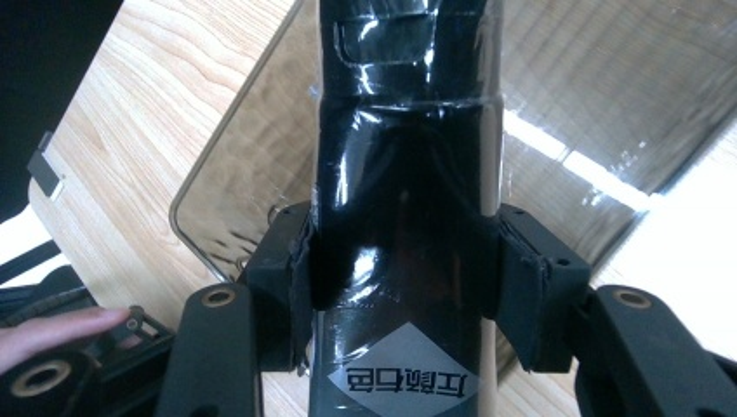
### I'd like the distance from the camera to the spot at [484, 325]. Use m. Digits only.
0.084

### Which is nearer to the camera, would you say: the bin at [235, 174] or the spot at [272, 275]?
spot at [272, 275]

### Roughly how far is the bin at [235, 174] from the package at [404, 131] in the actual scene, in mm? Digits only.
148

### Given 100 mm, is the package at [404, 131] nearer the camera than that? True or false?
True

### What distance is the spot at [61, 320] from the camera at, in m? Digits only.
0.193

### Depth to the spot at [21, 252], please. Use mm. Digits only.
1091

